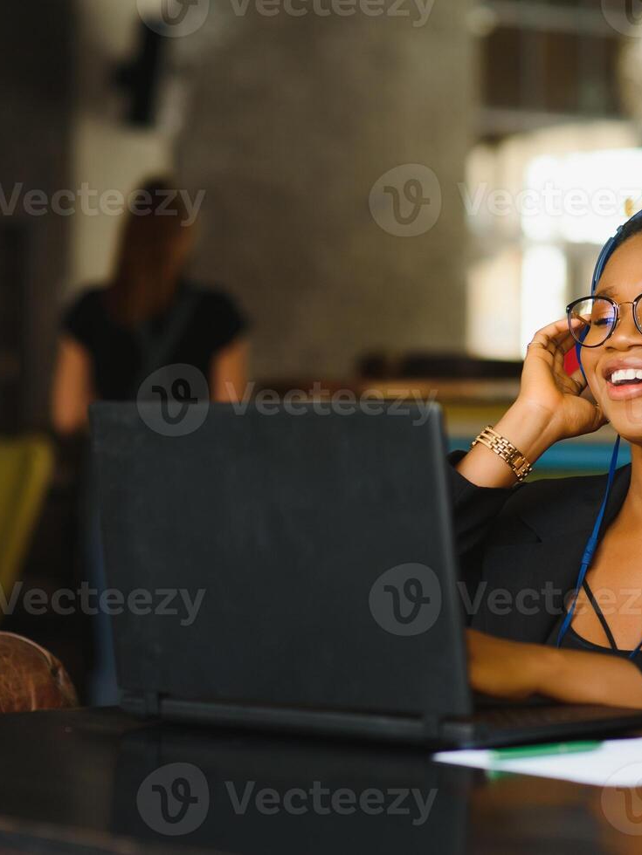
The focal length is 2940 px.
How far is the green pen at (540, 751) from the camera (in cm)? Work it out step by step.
Edges: (492, 755), (601, 744)
True size across the view: about 9.9 cm
Size in pixels = sqrt((601 - 492)^2 + (755 - 744)^2) = 110 px
Distance from the camera = focal length * true size / size in pixels = 2940 * 9.9 / 110 = 264.6 cm
